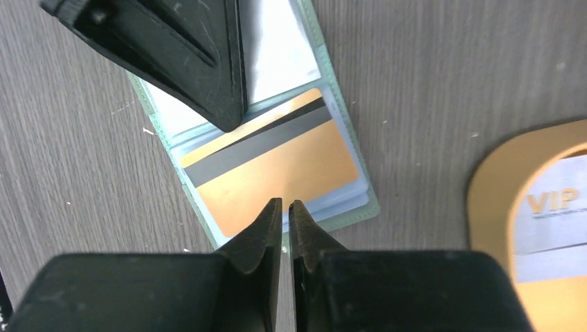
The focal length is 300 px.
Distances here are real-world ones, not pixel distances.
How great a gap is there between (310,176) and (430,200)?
0.253ft

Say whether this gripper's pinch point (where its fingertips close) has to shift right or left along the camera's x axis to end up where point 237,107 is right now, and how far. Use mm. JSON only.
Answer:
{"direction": "left", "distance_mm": 23}

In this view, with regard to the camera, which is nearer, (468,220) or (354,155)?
(354,155)

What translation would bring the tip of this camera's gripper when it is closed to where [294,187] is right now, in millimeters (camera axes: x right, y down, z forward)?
(6, -8, 18)

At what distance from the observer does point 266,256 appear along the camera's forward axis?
81 millimetres

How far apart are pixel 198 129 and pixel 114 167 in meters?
0.06

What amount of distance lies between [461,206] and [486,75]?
0.08m

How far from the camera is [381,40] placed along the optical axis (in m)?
0.16

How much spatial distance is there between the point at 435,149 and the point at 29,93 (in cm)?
23.2

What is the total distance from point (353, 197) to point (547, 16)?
5.36 inches

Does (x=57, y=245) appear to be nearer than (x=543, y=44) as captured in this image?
No

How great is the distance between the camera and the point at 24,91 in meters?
0.17

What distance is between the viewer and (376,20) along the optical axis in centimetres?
15.4

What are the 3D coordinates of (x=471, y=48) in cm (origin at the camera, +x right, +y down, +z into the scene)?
(9.6, -6.4, 15.7)

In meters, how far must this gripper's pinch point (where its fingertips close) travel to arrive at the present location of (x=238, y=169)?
0.04

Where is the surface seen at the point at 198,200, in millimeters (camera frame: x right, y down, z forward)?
(-53, 18, 173)

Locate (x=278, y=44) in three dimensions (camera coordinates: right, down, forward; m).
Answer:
(-0.006, -0.063, 0.151)

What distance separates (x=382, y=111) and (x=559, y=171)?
0.10 m

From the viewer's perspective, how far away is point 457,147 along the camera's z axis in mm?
172

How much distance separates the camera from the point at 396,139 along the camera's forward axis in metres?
0.17

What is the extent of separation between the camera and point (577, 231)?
0.558ft

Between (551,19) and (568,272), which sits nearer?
(551,19)

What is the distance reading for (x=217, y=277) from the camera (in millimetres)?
38

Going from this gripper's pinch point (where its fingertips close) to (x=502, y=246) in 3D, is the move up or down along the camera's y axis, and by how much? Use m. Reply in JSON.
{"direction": "down", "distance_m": 0.019}

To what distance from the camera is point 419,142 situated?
171mm
